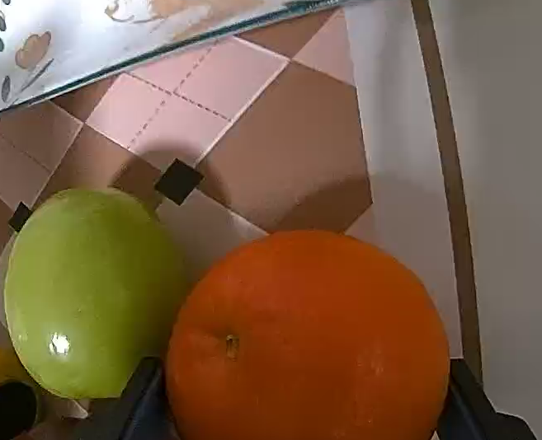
> Which is farther from the spot the photo was taken from, the green apple at pixel (x=95, y=291) or the big orange at pixel (x=307, y=371)?
[A] the big orange
[B] the green apple
[B]
> Estimate how far from the lens the spot at pixel (x=497, y=220) is.
[A] 12.2 cm
[B] 21.8 cm
[A]
> Give me the depth of the spot at pixel (x=47, y=386).
[A] 8.4 cm
[B] 13.0 cm
[B]
> Quick one: depth of the spot at pixel (x=472, y=245)?
[A] 12.5 cm
[B] 5.2 cm
[C] 8.1 cm
[D] 19.3 cm
[A]
> The spot at pixel (x=76, y=213) — depth?
[A] 12.9 cm
[B] 6.5 cm
[A]
> Estimate the camera's range to the spot at pixel (x=138, y=325).
[A] 19.2 cm
[B] 12.3 cm
[B]
> what depth is the spot at pixel (x=333, y=16) at
[A] 8.8 cm
[B] 14.4 cm
[B]
> Please compute the straight-line distance between the spot at pixel (x=497, y=220) and the green apple at pixel (x=95, y=291).
[A] 6.0 cm
[B] 29.9 cm
[C] 10.3 cm
[D] 17.5 cm
[C]
